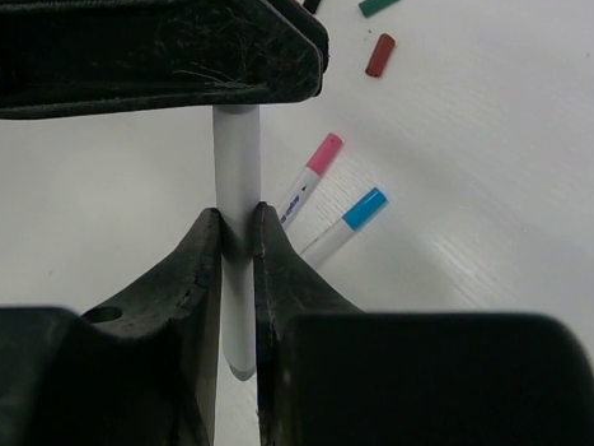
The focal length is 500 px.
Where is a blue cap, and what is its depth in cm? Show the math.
Location: (361, 213)
Edges: (347, 225), (382, 193)
Span in the image = sqrt((382 - 347)^2 + (225 - 193)^2) = 47 px
True span ≈ 3.0 cm
Distance from the camera = focal length * true span / span in the image = 500 * 3.0 / 47 = 31.9 cm
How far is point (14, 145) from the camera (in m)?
0.49
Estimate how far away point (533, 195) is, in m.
0.29
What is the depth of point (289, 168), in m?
0.36
